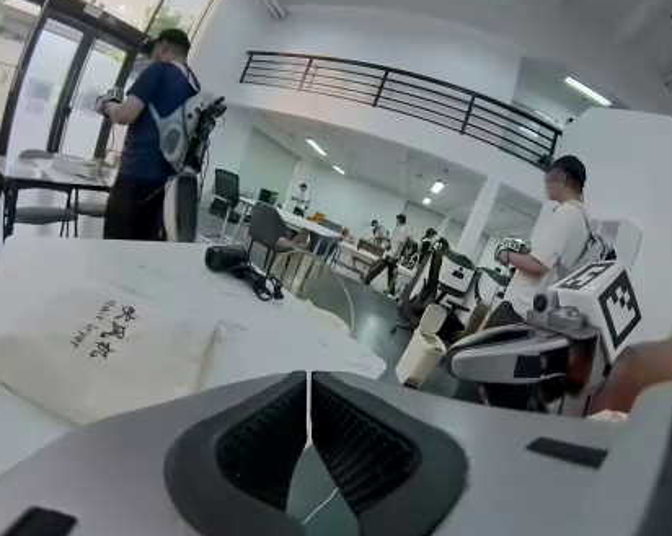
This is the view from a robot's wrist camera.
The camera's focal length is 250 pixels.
Estimate the distance from the camera to the spot at (490, 204). A rough figure will do.
355 centimetres
I want to know how far the black balcony railing at (403, 95) is from the camera. A rough figure will do.
372 centimetres
From the camera, how far is the spot at (240, 46)? A rough figure will do.
390 centimetres
From where the camera stands, is the spot at (256, 338) or the spot at (162, 378) closer?
The spot at (162, 378)
Say the depth of the spot at (459, 98). A rough figure will do.
349 centimetres
Depth estimate for the spot at (495, 166), please. A rough figure will do.
348 centimetres
